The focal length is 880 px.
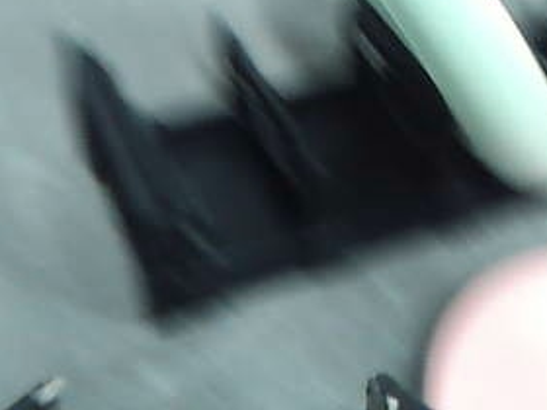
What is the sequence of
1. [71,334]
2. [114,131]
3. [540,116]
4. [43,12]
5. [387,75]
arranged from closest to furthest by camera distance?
[540,116], [114,131], [71,334], [387,75], [43,12]

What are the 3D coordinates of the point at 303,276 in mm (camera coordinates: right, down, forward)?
(15, 35, 433)

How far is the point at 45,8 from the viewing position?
0.557 m

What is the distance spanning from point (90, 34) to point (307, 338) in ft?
0.820

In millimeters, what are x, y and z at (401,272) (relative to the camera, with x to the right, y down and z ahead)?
(63, 33, 441)

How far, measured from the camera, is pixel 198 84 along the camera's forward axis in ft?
1.710

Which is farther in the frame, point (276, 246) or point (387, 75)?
point (387, 75)

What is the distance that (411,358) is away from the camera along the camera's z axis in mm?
410

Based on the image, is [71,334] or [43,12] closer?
[71,334]

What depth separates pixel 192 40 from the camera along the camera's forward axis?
54.8 centimetres

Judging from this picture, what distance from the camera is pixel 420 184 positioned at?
455 mm

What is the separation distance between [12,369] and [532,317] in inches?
9.20

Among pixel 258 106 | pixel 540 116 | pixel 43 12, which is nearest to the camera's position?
pixel 540 116

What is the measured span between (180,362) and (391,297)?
0.107m

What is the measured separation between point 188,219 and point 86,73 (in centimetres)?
8.9

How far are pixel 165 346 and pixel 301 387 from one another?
0.064 metres

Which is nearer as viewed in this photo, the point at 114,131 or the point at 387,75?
the point at 114,131

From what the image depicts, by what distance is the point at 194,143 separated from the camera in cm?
48.6

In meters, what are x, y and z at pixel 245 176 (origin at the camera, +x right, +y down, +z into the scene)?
(-0.015, -0.015, 0.472)

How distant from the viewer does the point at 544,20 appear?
0.555 m

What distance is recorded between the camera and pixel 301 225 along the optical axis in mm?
437

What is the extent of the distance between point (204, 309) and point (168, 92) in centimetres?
15.4

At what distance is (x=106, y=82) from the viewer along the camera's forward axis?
400 millimetres
